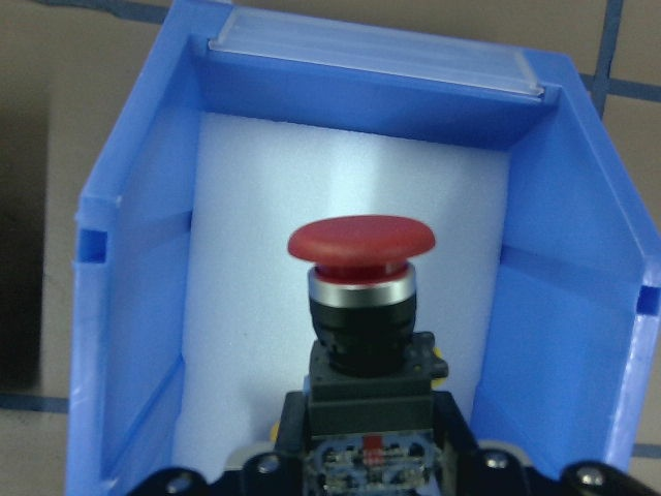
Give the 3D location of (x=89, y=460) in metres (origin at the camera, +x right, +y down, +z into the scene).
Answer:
(-0.081, 0.071, 0.159)

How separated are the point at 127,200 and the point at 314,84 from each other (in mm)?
109

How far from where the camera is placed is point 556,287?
8.61 inches

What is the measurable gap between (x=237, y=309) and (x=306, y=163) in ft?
0.29

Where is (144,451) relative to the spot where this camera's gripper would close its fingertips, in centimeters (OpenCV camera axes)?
(-9.2, 2.9, 4.4)

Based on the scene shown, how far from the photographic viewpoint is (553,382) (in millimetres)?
213

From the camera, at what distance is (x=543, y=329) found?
0.23 meters

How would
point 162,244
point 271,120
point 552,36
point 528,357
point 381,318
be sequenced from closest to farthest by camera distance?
point 381,318, point 162,244, point 528,357, point 271,120, point 552,36

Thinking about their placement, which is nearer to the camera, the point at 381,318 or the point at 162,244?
the point at 381,318

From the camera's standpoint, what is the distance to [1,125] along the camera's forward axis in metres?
0.27

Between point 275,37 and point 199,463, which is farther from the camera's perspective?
point 199,463

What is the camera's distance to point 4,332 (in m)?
0.29

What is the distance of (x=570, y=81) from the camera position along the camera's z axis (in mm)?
232

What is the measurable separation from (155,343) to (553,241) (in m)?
0.19

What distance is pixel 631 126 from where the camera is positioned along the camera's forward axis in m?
0.30

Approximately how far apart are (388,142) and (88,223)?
16.4 cm

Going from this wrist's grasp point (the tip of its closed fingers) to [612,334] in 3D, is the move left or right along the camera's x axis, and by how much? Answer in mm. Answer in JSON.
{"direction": "right", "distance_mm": 94}

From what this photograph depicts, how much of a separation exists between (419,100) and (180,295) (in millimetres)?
156

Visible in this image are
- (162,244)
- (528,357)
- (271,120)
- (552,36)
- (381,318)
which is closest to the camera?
(381,318)

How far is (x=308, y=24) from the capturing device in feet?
0.76

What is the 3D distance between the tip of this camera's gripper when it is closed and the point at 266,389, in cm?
12.5

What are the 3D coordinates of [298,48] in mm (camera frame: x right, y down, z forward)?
(-15, -92, 221)

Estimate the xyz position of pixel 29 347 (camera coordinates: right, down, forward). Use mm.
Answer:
(-185, 61, 291)

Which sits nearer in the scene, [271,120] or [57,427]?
[271,120]

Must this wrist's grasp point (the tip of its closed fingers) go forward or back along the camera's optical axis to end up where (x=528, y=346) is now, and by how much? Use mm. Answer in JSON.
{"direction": "forward", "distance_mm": 76}

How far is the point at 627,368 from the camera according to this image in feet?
0.57

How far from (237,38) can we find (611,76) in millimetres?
232
